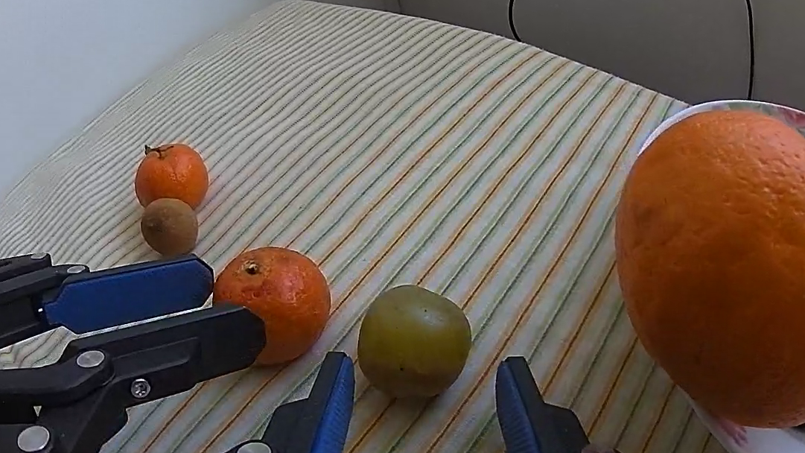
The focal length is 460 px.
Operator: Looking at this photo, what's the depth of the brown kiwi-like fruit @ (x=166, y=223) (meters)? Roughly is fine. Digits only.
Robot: 0.17
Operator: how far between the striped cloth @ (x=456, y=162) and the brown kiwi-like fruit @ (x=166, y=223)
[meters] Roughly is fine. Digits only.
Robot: 0.13
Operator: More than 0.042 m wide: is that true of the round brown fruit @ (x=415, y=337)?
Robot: No
